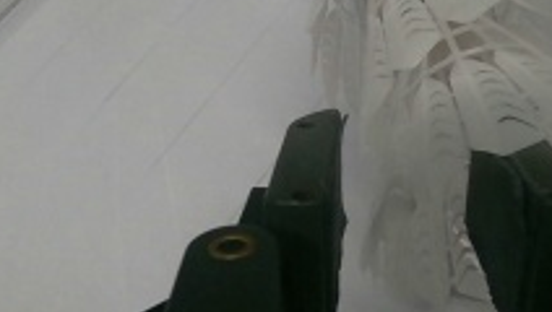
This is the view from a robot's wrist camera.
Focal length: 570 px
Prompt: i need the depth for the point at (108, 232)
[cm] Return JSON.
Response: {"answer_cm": 16.7}

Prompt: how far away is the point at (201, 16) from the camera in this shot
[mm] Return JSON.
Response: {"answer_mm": 190}

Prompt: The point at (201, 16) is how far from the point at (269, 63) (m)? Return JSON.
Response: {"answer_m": 0.032}

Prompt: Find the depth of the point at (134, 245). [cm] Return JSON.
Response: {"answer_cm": 16.3}

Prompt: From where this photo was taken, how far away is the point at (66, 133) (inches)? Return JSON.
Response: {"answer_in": 7.3}

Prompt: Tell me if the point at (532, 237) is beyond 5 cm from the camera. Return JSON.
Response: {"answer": true}

